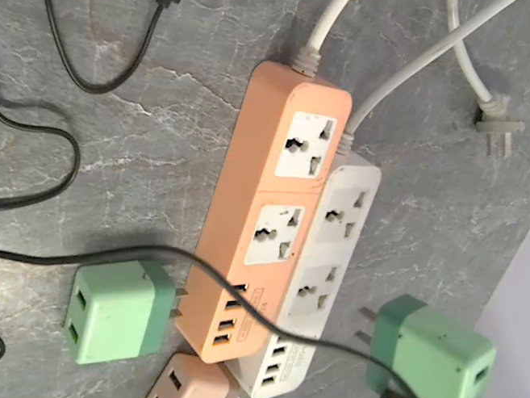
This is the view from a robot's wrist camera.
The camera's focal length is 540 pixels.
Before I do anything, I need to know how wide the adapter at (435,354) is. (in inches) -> Something like 1.4in.
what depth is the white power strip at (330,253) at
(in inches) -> Its depth is about 13.2in.
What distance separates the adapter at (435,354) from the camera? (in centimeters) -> Roughly 23.4cm from the viewpoint.
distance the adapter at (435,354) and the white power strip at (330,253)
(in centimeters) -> Around 10.5cm.
